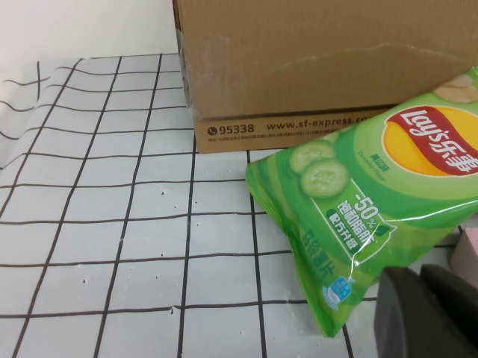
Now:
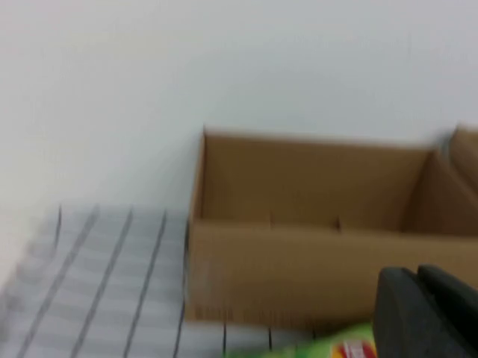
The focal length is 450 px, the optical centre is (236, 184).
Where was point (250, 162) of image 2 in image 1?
out of view
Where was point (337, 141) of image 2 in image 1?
out of view
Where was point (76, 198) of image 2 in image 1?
[55, 55]
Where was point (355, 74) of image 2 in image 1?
out of view
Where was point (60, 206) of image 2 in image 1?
[39, 68]
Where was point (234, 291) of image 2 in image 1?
[251, 92]
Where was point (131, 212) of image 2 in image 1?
[121, 64]
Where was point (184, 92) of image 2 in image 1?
out of view
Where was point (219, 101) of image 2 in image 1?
out of view
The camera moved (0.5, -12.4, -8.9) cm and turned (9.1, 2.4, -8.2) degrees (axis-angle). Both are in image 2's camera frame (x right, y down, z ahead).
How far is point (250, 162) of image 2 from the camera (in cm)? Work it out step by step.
Same point in image 1: out of view, so can't triangulate
Estimated depth ≈ 62.3 cm
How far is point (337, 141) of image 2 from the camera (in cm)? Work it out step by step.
Same point in image 1: out of view, so can't triangulate
Estimated depth ≈ 60.6 cm
